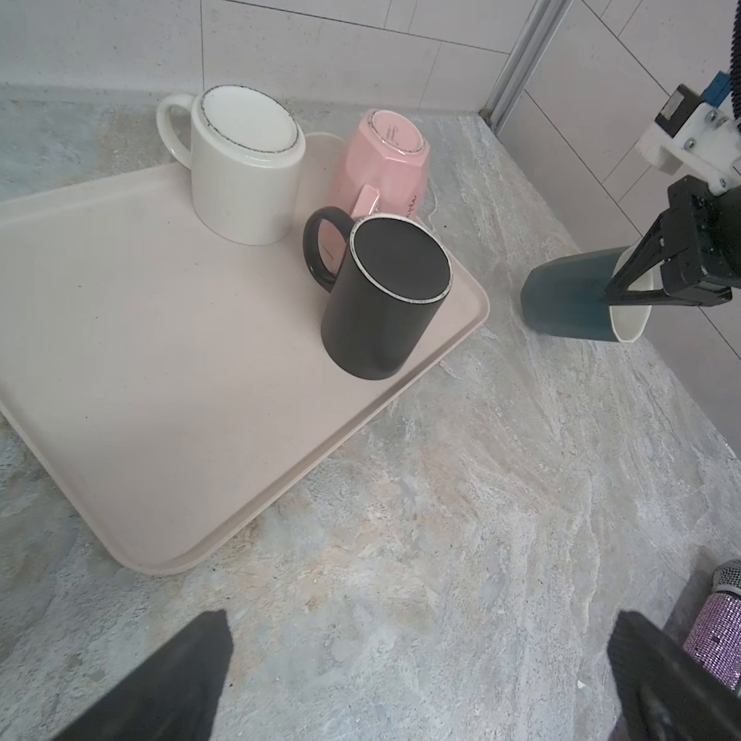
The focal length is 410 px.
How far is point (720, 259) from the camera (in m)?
0.271
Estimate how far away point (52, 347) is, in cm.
26.5
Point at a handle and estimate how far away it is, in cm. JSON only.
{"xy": [170, 140], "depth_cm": 34.1}
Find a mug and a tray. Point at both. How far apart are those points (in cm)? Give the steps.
Mug: at (244, 152), depth ≈ 29.9 cm
Tray: at (133, 333), depth ≈ 28.9 cm
Difference in the image plane ≈ 14.3 cm
Depth difference = 29.9 - 28.9 = 1.0 cm
Total distance = √(difference in the image plane² + depth difference²) = √(14.3² + 1.0²) = 14.3 cm
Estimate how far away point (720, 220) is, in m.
0.270
